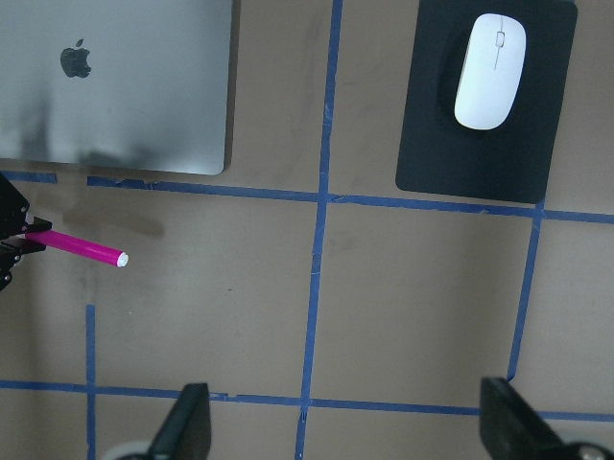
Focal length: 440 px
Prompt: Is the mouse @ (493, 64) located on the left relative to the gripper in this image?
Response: no

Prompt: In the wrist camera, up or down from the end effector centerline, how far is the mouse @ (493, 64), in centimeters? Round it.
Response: 20 up

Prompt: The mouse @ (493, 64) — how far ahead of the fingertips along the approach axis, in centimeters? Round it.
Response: 29

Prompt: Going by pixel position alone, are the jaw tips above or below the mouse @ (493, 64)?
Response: below

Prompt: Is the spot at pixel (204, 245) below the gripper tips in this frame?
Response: no

